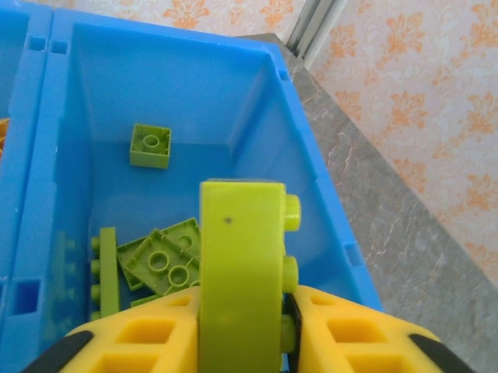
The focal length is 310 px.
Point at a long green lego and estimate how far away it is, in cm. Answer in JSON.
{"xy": [104, 293], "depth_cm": 18.2}
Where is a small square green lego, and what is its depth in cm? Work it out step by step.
Position in the image: (151, 140)
Edges: (148, 166), (153, 126)
Span in pixels = √((153 - 148)² + (166 - 126)²) = 40 px
True span ≈ 3.6 cm
Depth = focal length · true span / span in pixels = 310 · 3.6 / 40 = 27.9 cm
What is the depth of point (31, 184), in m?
0.125
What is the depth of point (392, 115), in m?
0.427
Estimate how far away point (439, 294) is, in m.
0.304
